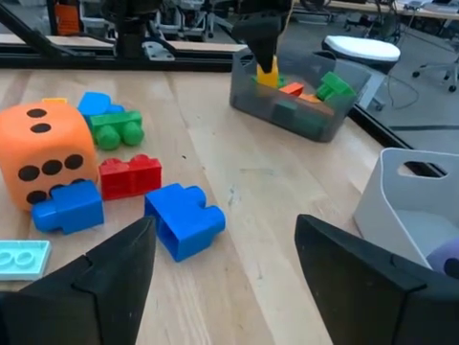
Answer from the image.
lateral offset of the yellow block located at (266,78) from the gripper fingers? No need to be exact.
98 mm right
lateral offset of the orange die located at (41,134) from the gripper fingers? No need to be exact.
142 mm left
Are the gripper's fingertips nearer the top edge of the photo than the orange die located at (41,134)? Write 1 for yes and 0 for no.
0
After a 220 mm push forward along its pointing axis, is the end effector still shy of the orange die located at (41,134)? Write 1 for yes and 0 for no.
0
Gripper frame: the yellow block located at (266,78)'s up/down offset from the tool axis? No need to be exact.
27 mm up
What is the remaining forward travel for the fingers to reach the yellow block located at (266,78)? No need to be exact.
about 397 mm
